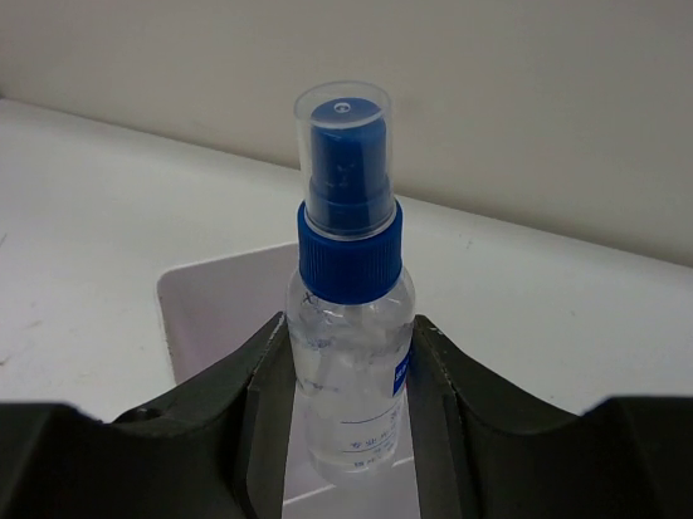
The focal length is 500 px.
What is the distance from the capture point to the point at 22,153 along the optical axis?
51.7cm

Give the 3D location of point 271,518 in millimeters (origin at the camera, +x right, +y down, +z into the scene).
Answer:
(-16, 54, 103)

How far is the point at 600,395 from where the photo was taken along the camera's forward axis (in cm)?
34.2

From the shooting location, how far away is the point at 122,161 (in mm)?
515

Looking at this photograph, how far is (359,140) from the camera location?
0.089 meters

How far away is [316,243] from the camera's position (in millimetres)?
107

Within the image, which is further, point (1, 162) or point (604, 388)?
point (1, 162)

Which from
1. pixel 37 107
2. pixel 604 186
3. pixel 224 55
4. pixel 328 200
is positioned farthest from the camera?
pixel 37 107

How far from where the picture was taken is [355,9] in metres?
0.379

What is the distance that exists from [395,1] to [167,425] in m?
0.374

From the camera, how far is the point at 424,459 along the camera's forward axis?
4.11 inches

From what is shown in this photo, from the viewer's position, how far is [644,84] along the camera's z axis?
0.348m

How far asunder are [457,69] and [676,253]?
10.05 inches

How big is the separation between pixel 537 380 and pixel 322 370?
26.9cm

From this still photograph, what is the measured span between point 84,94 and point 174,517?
593 millimetres

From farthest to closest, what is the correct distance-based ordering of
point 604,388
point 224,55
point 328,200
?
point 224,55 > point 604,388 > point 328,200

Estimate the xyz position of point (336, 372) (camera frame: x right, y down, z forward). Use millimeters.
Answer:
(-3, 29, 125)

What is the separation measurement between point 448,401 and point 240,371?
0.041 meters

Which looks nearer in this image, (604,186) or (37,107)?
(604,186)

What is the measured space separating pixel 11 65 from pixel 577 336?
0.639 m

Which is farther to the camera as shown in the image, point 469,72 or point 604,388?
point 469,72

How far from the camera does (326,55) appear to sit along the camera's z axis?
16.32 inches

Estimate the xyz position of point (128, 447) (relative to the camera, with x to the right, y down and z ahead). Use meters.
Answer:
(-0.020, 0.017, 0.045)
